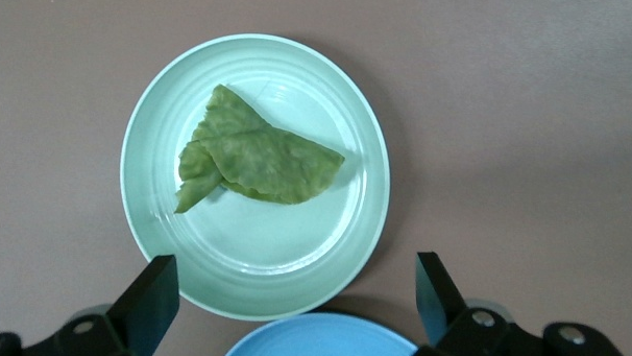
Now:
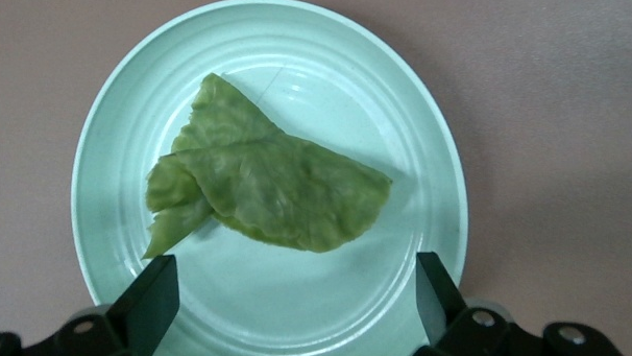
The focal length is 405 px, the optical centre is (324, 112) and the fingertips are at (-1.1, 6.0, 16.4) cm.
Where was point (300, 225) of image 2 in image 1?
[282, 186]
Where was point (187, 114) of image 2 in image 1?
[202, 113]
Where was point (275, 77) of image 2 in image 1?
[265, 87]
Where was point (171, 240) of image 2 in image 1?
[193, 201]
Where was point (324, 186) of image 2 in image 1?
[298, 161]
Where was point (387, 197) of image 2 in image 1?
[339, 168]
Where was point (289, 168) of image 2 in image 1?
[275, 149]
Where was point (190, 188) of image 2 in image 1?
[207, 164]
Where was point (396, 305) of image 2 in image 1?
[346, 240]
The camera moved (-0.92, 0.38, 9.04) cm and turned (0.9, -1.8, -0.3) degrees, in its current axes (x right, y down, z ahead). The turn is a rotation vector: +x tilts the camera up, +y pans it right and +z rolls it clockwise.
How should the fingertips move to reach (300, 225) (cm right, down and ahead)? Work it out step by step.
In image 1: (282, 186)
Lens distortion: small
Corrected for the turn = (282, 186) rotated by (-0.9, 1.8, 0.3) degrees = (294, 192)
Parallax in y = 192 - 225 = -33 px
Pixels from centre = 192 - 112 = 80 px
Depth = (focal length · move down - pixels from centre · move ahead) / parallax = (405 · 0.38 - 80 · 9.04) / (-33) = (153.9 - 723.2) / (-33) = -569.3 / (-33) = 17.3 cm
Right of the camera = (x - centre x) · depth / focal length = (300 - 324) · 17.3 / 405 = -1.0 cm
Down from the camera = (y - centre y) · depth / focal length = (225 - 112) · 17.3 / 405 = 4.8 cm
Offset = (right, down, depth) - fingertips = (-1.0, 4.8, 17.3) - (-1.1, 6.0, 16.4) = (0.1, -1.2, 0.9) cm
Between the fingers? maybe
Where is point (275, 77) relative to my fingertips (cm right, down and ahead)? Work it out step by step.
In image 1: (265, 87)
Lens distortion: small
Corrected for the turn = (265, 87) rotated by (-0.9, 1.8, 0.3) degrees = (278, 93)
Parallax in y = 93 - 77 = 16 px
Pixels from centre = 93 - 112 = -19 px
Depth = (focal length · move down - pixels from centre · move ahead) / parallax = (405 · 0.38 - (-19) · 9.04) / 16 = (153.9 - (-171.76)) / 16 = 325.66 / 16 = 20.4 cm
Right of the camera = (x - centre x) · depth / focal length = (275 - 324) · 20.4 / 405 = -2.5 cm
Down from the camera = (y - centre y) · depth / focal length = (77 - 112) · 20.4 / 405 = -1.8 cm
Offset = (right, down, depth) - fingertips = (-2.5, -1.8, 20.4) - (-1.1, 6.0, 16.4) = (-1.4, -7.8, 4.0) cm
Between the fingers? no
